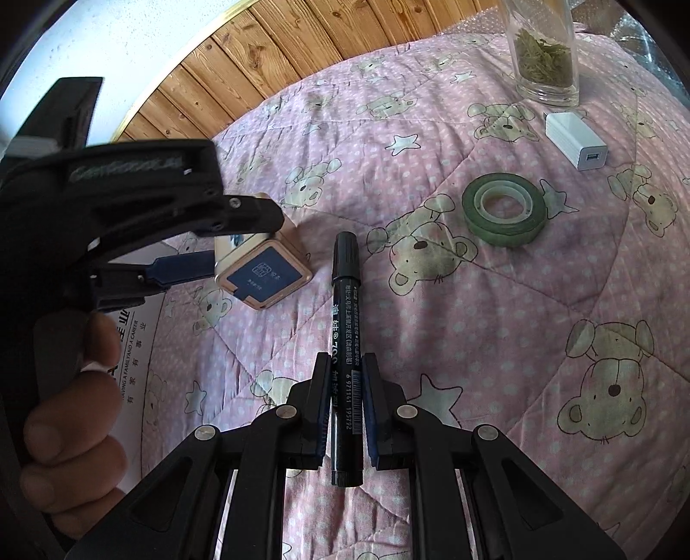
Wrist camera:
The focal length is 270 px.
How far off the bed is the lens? About 0.12 meters.
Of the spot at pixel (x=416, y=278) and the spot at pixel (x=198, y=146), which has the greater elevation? The spot at pixel (x=198, y=146).
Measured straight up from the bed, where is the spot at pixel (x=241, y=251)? About 0.04 meters.
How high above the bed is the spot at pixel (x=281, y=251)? About 0.03 meters.
